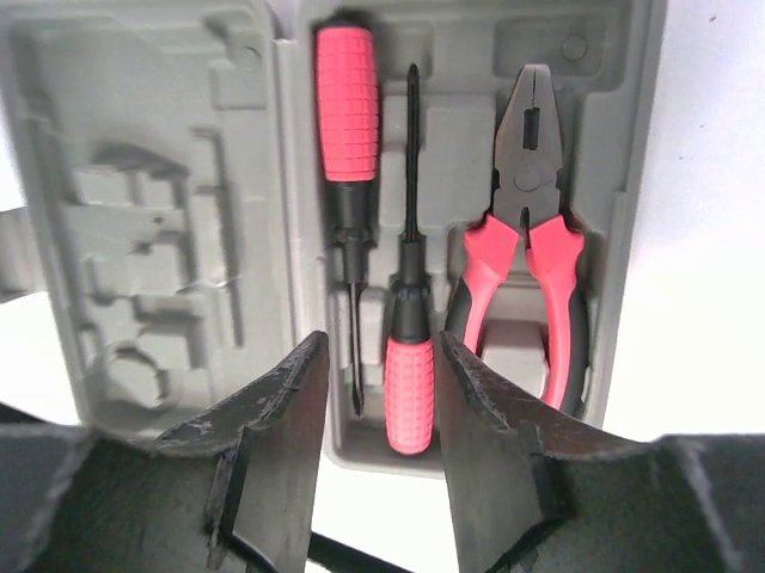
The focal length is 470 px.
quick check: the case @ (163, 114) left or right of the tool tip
Left
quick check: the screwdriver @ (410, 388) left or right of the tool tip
Right
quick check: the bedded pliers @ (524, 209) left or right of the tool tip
Right
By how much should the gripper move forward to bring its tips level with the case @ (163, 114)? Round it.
About 10 centimetres
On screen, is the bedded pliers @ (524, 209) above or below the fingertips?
Above
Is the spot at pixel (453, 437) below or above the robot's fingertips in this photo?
Below
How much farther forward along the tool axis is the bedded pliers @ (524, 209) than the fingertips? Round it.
About 5 centimetres
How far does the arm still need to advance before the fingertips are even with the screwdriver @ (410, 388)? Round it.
About 1 centimetre
